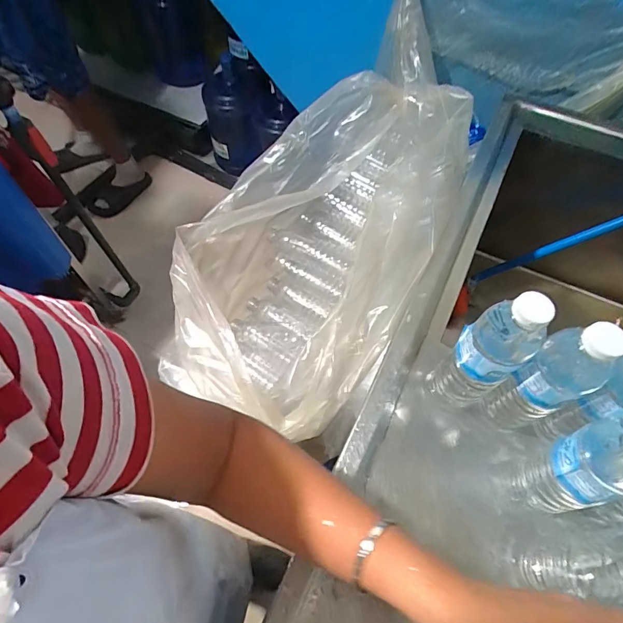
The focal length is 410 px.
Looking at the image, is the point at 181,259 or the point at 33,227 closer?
the point at 181,259

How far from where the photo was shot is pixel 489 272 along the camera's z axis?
96.8cm

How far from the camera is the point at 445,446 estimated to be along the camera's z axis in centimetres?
49.6

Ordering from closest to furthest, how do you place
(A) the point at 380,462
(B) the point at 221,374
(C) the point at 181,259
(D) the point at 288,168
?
(A) the point at 380,462
(B) the point at 221,374
(C) the point at 181,259
(D) the point at 288,168

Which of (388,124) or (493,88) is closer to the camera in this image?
(388,124)

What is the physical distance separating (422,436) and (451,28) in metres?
0.93

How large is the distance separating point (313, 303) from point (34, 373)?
75.1 centimetres

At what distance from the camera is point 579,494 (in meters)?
0.36

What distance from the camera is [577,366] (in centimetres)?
35.5

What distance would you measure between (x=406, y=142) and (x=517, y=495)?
0.58 metres

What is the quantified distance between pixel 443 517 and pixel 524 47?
1034 mm

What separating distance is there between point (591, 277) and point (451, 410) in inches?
27.54

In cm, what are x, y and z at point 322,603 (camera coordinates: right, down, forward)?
(1.1, 29.0, 40.5)

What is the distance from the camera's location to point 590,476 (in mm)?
341

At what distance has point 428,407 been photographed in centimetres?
51.7

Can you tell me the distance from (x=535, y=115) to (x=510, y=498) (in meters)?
0.73

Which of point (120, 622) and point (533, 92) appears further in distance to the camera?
point (533, 92)

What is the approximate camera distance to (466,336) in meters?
0.41

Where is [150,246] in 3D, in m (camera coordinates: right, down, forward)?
(-0.630, -0.254, 1.594)

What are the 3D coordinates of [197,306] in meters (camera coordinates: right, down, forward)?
(-0.167, -0.007, 0.596)

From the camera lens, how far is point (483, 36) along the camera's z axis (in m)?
0.95

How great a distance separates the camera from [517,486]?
1.522ft

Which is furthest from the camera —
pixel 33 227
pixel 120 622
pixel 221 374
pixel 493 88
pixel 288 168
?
pixel 493 88
